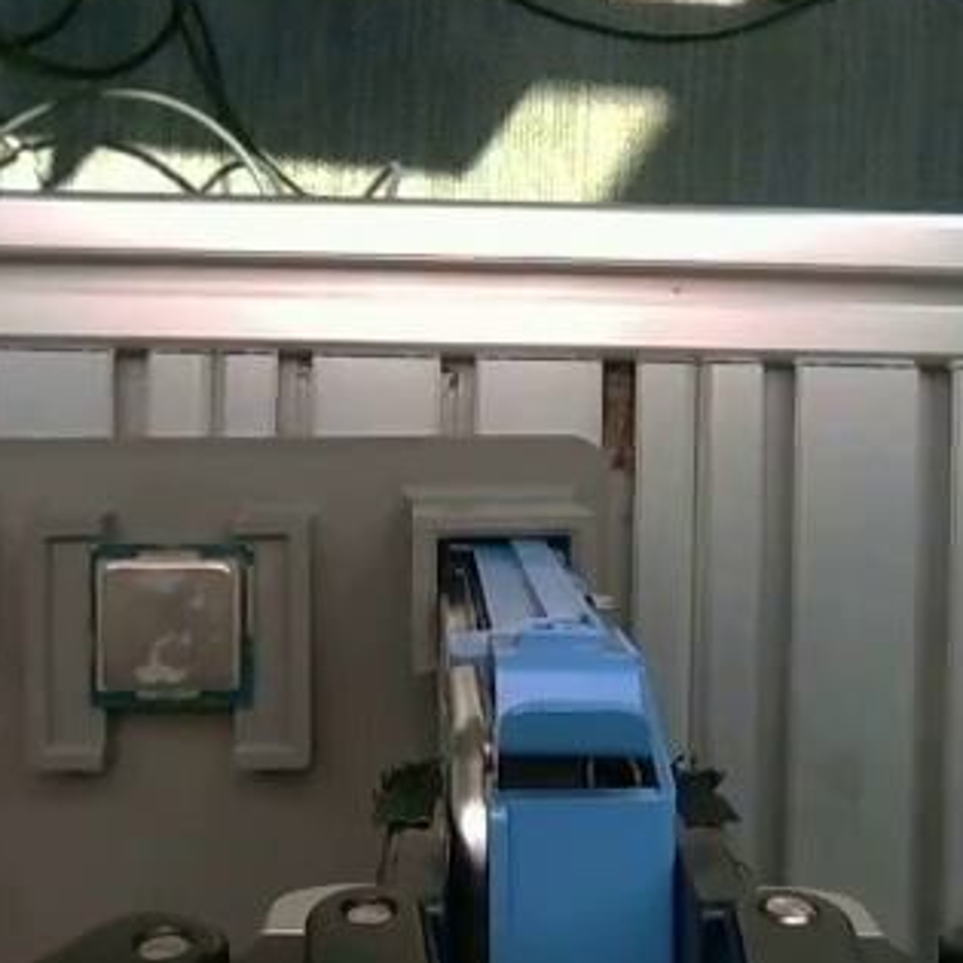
To set a cup down as far from the flat grey plastic holder plate at column 325, row 502 as possible, which side of the image should it go on, left or right? Return JSON.

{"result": "right"}

If the disk at column 573, row 903 had been mistakenly moved to exactly where the small square silver processor chip at column 172, row 634 is, which way would it need to go back in the image, left or right? Return JSON.

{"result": "right"}

Which way do you tap the disk at column 573, row 903, right or left in this view, to open the gap between it and the small square silver processor chip at column 172, row 634? Return JSON.

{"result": "right"}

Moving at the same steady speed straight from the camera, which could the gripper reach first, the disk at column 573, row 903 or the small square silver processor chip at column 172, row 634? Return JSON.

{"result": "the disk"}

By the rule that equal-sized things look smaller with distance, which of two equal-sized objects at these positions would seem smallest, the small square silver processor chip at column 172, row 634 or the disk at column 573, row 903? Return JSON.

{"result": "the small square silver processor chip"}

